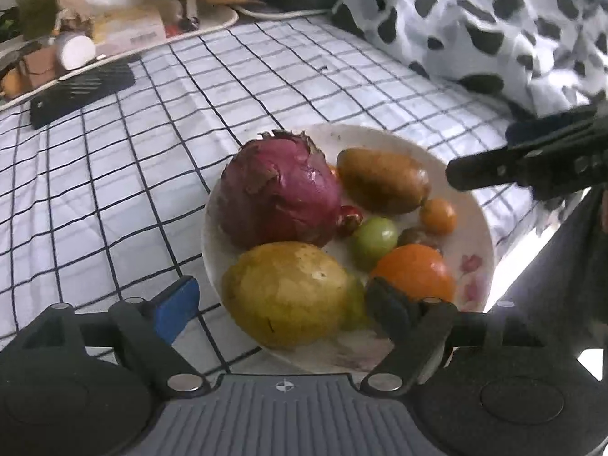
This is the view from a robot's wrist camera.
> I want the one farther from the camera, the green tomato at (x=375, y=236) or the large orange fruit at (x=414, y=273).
green tomato
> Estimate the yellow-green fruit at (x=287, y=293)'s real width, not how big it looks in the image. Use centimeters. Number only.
6.5
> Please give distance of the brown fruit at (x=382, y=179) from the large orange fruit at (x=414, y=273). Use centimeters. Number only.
8.2
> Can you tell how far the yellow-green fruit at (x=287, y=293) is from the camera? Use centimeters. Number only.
14.4
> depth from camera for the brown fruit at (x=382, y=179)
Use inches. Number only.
9.2
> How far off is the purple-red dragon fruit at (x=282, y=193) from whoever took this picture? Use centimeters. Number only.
17.5
